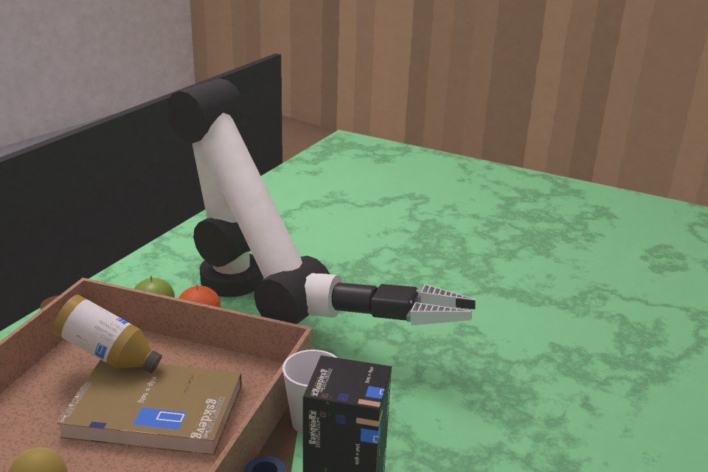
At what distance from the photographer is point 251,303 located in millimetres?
1330

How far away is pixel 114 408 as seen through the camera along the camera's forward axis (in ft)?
3.39

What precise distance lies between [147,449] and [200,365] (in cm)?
18.6

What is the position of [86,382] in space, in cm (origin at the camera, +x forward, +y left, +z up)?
(108.1, 37.8, -20.7)

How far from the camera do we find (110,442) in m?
1.01

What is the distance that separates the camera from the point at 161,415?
40.35 inches

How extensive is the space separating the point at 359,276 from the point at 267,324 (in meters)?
0.31

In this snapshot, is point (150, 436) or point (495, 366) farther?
point (495, 366)

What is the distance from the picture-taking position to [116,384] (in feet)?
3.54

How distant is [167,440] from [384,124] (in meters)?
3.74

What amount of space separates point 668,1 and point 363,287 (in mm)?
2879

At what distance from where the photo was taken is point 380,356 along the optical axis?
47.47 inches

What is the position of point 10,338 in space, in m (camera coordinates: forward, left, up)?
(1.093, 0.490, -0.146)

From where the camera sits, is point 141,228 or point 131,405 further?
point 141,228

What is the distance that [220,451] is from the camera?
100.4 centimetres

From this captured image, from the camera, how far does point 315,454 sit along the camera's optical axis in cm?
78.7
